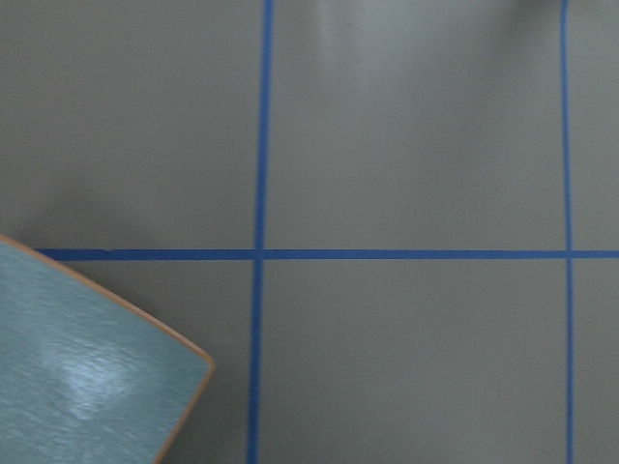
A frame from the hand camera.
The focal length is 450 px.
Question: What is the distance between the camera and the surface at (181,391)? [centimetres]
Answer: 36.6

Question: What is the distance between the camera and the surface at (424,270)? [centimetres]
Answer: 50.3

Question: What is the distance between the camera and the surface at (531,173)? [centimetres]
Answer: 56.3

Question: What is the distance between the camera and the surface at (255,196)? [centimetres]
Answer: 43.9

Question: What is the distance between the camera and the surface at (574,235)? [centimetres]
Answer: 58.5

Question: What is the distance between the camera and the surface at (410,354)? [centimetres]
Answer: 49.3

